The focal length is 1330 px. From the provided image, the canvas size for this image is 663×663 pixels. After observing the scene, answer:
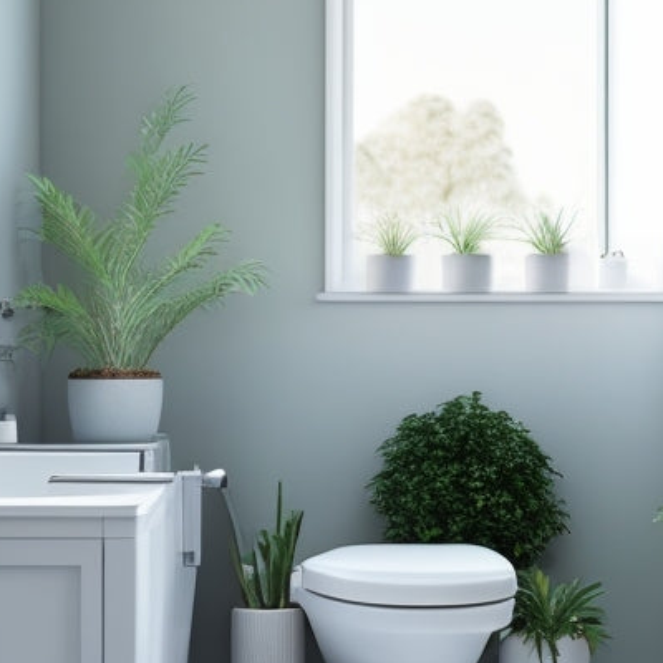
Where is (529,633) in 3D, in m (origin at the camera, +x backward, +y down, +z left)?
(-3.18, 0.72, -0.47)

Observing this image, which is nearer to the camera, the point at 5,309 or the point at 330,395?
the point at 5,309

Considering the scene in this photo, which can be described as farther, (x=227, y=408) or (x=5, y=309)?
(x=227, y=408)

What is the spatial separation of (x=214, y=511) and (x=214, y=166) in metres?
0.89

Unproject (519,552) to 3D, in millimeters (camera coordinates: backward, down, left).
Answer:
(-3214, 533, -453)

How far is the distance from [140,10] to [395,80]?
27.5 inches

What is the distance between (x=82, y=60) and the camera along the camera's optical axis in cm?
346

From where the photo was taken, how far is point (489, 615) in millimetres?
2849

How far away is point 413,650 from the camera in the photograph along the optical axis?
2.89 metres

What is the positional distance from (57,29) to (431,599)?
5.77ft

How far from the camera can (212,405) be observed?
3.43 metres

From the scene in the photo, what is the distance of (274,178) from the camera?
345cm

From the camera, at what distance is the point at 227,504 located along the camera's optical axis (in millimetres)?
3256

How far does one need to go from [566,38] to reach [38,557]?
7.75 feet

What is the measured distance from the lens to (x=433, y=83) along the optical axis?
11.9 feet

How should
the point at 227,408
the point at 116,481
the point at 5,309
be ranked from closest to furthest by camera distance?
1. the point at 116,481
2. the point at 5,309
3. the point at 227,408

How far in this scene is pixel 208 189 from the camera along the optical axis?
11.3 feet

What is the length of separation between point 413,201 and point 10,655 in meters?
2.05

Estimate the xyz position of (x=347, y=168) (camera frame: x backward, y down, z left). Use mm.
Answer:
(-3498, -426, -41)

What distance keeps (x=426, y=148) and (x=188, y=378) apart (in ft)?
2.94

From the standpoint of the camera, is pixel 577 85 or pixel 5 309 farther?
pixel 577 85

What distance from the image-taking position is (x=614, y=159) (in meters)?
3.63

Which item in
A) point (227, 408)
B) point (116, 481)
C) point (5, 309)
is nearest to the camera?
point (116, 481)
